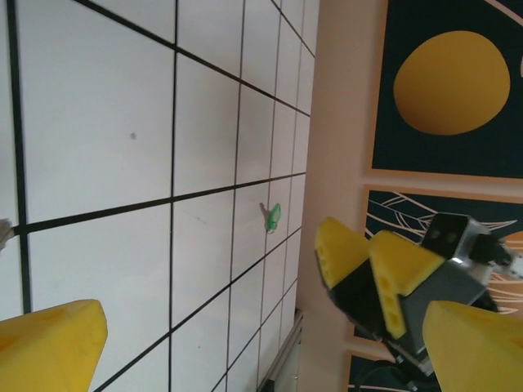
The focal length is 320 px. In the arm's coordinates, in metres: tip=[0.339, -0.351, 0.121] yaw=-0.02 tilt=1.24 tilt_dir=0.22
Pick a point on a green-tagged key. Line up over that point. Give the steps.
Green-tagged key: pixel (274, 215)
Where the gripper would land: (12, 261)
Error right in the picture: about 0.318 m
Error up in the picture: about -0.069 m (measured parallel to the ground, though from here the point appears above the landing spot)
Picture right, in the arm's axes = (cos(yaw), sin(yaw)) = (cos(-0.02), sin(-0.02)) = (1.000, -0.020)
Picture up, in the arm's axes = (-sin(yaw), cos(yaw)) = (0.020, 1.000)
Move = error right * picture right + error up * picture up = 0.318 * (1.000, -0.020) + (-0.069) * (0.020, 1.000) = (0.317, -0.075) m
Target = tip + move = (0.339, -0.351) + (0.317, -0.075) = (0.656, -0.426) m
Length of the move = sqrt(0.317^2 + (-0.075)^2) = 0.326 m
Lined up to begin with (within 0.02 m)? 0.326 >= 0.02, so no
